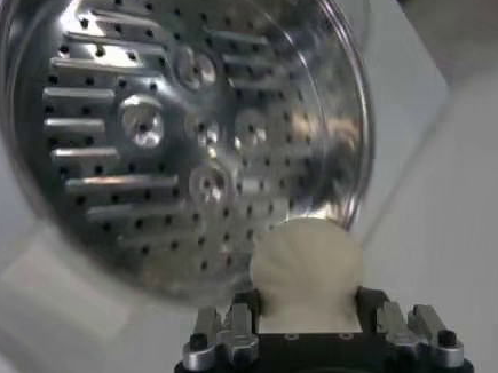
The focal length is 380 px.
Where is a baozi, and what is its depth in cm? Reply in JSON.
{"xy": [305, 269], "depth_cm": 22.6}
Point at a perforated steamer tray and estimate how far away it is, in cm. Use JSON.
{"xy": [170, 132], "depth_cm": 33.2}
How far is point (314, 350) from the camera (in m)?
0.154
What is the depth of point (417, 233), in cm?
59.6
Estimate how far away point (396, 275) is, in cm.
56.4
